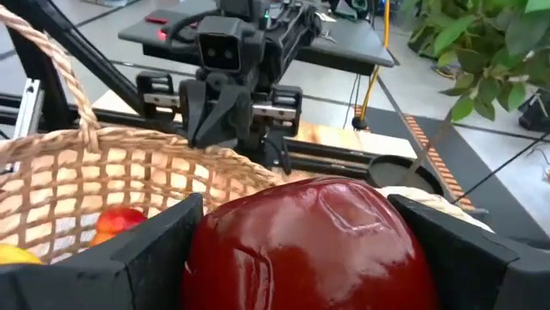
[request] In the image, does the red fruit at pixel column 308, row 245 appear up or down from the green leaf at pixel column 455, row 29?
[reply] down
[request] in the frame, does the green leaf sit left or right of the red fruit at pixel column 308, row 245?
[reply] right
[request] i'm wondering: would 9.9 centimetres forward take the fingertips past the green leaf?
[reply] no
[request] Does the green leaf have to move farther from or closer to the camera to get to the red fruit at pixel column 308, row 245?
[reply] closer
